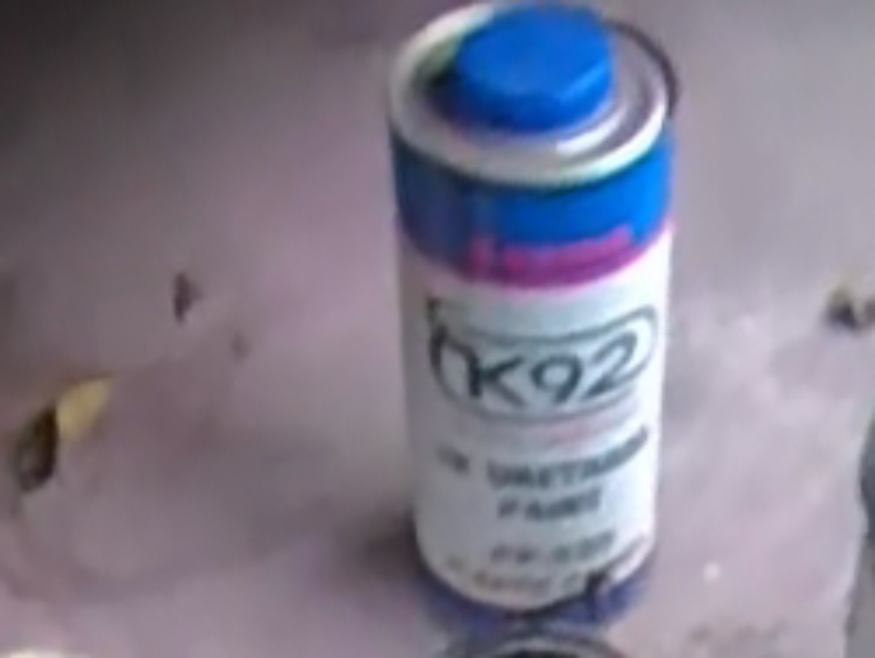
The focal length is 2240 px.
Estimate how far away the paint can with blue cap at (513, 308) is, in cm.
72.2
